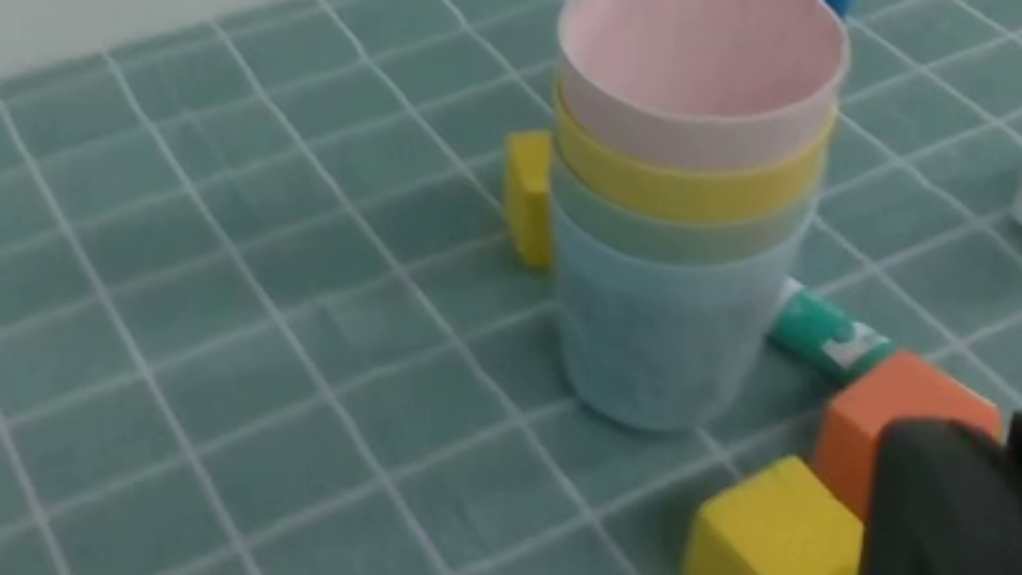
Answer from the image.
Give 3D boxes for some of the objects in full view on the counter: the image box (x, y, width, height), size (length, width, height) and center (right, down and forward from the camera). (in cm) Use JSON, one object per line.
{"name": "light blue cup", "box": [550, 204, 260, 227], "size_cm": [6.8, 2.1, 8.2], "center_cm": [4.4, 1.9, 46.5]}

